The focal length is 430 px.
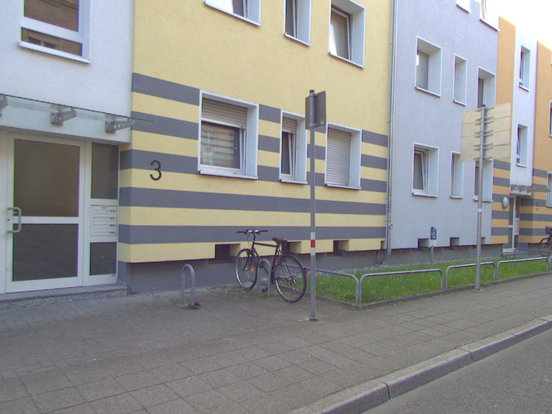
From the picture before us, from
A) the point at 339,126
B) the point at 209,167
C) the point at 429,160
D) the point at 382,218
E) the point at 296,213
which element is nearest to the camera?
the point at 209,167

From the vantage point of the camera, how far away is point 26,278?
19.3ft

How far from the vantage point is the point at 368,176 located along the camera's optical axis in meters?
10.5

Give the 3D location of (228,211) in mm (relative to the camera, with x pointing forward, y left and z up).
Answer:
(7714, 859, -78)

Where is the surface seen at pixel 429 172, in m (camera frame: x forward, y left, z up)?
(12.77, -4.47, 0.98)

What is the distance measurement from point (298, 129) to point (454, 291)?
4.33m

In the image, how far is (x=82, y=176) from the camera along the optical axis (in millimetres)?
6419

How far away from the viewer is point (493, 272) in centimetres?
992

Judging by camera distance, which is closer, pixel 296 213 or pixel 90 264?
pixel 90 264

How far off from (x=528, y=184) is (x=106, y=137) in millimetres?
15651

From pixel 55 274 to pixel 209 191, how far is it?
8.75 ft

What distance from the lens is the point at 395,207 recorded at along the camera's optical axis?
11290mm

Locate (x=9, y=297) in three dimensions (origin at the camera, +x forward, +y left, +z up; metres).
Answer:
(5.46, 3.43, -1.12)

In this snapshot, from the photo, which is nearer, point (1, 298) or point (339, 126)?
point (1, 298)

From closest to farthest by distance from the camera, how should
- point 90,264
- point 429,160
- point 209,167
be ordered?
point 90,264, point 209,167, point 429,160

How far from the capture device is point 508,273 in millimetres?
10144

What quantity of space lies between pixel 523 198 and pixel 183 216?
15.0m

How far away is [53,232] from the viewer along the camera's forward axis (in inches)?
242

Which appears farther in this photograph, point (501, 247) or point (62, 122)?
point (501, 247)

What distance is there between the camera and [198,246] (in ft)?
23.9

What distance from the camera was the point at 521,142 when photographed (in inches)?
655

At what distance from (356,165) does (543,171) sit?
10962mm

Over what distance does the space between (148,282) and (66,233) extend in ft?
4.65
